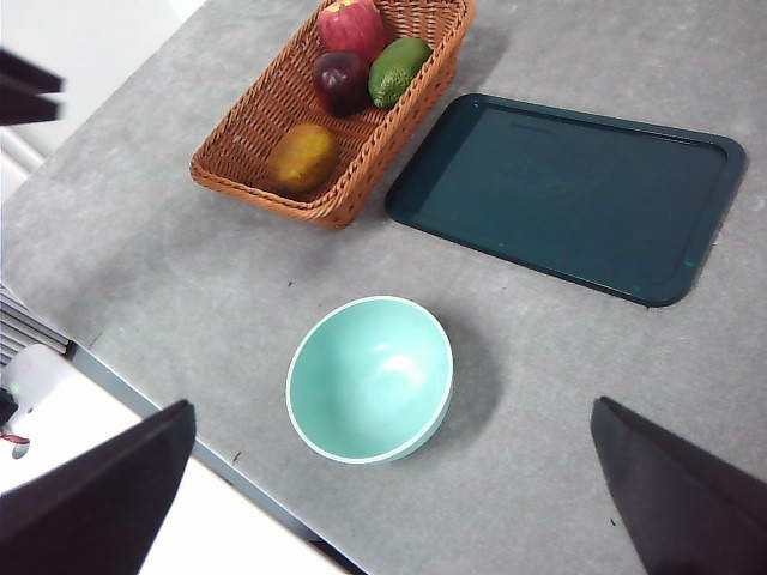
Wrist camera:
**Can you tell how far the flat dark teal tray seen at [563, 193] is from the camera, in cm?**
Approx. 45.4 centimeters

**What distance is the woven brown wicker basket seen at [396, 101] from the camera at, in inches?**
Approx. 20.9 inches

